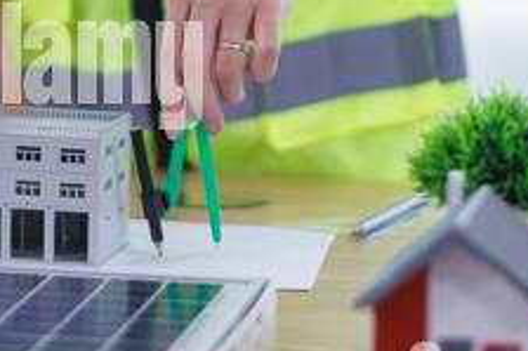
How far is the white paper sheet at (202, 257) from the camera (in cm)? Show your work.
Edge pixels: (119, 252), (322, 267)
True span ~ 9.8 cm
Apparent span = sqrt((322 - 119)**2 + (267 - 252)**2) = 204 px
Focal length ~ 3160 px
Distance = focal length * true span / apparent span = 3160 * 9.8 / 204 = 151.8 cm
